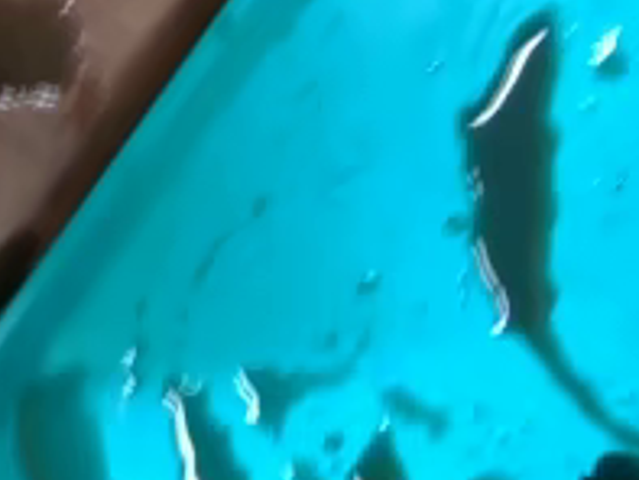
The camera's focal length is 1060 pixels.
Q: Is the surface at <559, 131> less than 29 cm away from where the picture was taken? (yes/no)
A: Yes
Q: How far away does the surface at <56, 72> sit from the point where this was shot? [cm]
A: I'd say 20.1 cm.
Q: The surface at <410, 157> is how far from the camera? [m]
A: Approximately 0.216 m.
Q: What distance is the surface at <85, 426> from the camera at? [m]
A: The surface at <85, 426> sits about 0.224 m away.
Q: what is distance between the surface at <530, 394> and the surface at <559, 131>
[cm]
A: It's about 5.6 cm.
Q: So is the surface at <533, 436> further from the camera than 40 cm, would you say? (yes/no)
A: No
